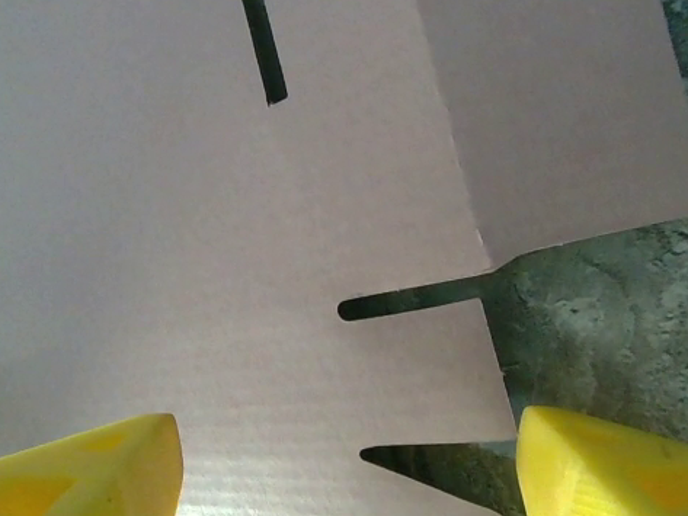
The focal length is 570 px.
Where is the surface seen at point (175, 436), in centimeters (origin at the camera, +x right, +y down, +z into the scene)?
(-2.8, 2.9, 9.5)

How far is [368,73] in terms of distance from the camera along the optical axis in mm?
106

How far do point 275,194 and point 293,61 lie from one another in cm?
2.8

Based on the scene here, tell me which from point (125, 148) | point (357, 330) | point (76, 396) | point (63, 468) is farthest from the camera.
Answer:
point (76, 396)

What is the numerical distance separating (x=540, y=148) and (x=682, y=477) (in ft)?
0.17

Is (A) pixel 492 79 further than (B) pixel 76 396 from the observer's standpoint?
No

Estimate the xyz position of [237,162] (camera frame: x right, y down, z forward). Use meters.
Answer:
(-0.024, -0.022, 0.128)

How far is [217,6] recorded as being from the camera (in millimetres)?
123

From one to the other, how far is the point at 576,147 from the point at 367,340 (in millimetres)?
56

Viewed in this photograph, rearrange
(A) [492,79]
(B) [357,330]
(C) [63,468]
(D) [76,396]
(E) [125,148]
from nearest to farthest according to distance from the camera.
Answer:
(C) [63,468], (A) [492,79], (B) [357,330], (E) [125,148], (D) [76,396]

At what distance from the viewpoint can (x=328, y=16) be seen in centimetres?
10.8

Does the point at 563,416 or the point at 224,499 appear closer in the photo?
the point at 563,416

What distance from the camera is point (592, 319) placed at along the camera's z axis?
3.68 inches

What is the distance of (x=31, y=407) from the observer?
0.20 metres

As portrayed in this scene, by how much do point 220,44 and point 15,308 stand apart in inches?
5.03

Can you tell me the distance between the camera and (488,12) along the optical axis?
92mm

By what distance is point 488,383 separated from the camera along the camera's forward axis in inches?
4.17

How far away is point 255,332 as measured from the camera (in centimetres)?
13.5

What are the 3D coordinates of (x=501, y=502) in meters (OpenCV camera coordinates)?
(0.030, 0.046, 0.110)

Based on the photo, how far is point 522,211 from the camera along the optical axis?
96 mm

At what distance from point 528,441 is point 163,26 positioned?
0.12 metres

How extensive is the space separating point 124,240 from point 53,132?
42 mm

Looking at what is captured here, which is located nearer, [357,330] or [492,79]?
[492,79]
